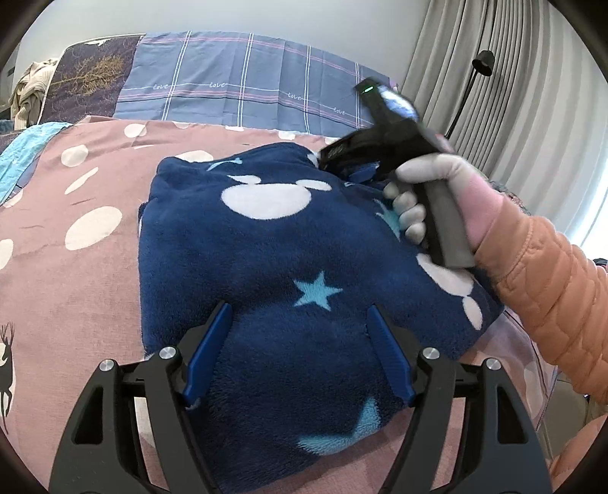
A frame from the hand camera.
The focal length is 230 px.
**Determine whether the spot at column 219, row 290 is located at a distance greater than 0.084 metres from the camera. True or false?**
true

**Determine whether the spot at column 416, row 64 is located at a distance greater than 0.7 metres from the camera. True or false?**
true

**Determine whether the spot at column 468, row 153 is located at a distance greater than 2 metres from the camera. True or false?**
false

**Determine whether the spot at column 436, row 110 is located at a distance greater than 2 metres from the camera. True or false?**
false

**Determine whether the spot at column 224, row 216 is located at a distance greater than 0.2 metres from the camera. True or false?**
false

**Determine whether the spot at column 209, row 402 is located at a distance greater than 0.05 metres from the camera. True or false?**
true

